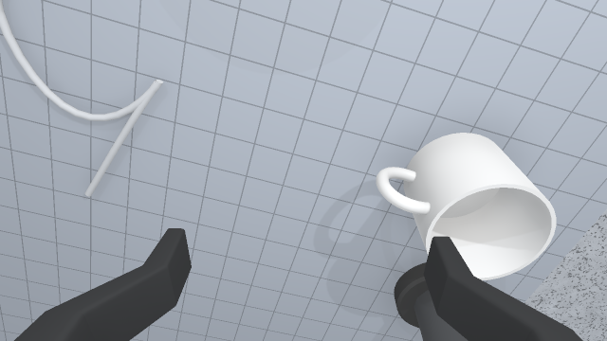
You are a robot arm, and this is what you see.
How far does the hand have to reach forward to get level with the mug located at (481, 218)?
17.9 cm.
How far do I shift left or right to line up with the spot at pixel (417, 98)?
Best guess: 8.6 cm right.
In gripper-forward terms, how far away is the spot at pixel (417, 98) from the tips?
19.4 cm in the pointing direction.
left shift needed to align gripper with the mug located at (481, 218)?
Nope.
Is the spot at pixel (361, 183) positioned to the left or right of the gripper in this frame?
Should be right.
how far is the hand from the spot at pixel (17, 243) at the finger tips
40.3 cm.
